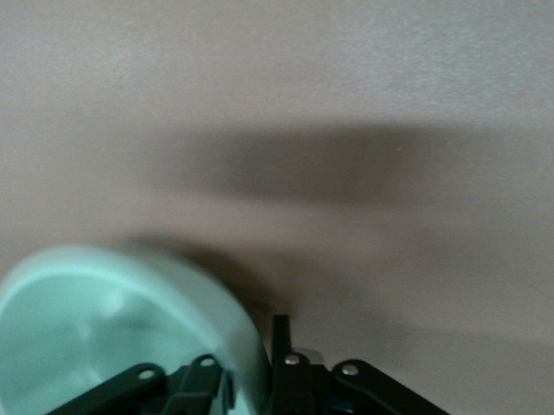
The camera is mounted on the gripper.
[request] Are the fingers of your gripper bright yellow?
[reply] No, they're black.
[request] What's the camera depth reading for pixel (247, 10)?
[reply] Roughly 129 mm.
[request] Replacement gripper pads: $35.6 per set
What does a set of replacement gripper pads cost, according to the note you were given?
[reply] A set of replacement gripper pads costs $35.6.
[request] i need the depth for the green bowl located at (101, 324)
[reply] Roughly 180 mm.
[request] what is distance between the green bowl located at (101, 324) and pixel (247, 10)
[reply] Roughly 167 mm.
[request] What's the range from the camera to pixel (167, 316)?
[reply] Roughly 175 mm.
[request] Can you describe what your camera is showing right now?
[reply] A pale green, rounded container that looks like a bowl or cup is partly in view at the lower left, next to black gripper fingers with metal screws. Behind them is a plain grey-beige surface with soft, blurry shadows across it.
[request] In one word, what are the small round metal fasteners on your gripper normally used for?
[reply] Fastening
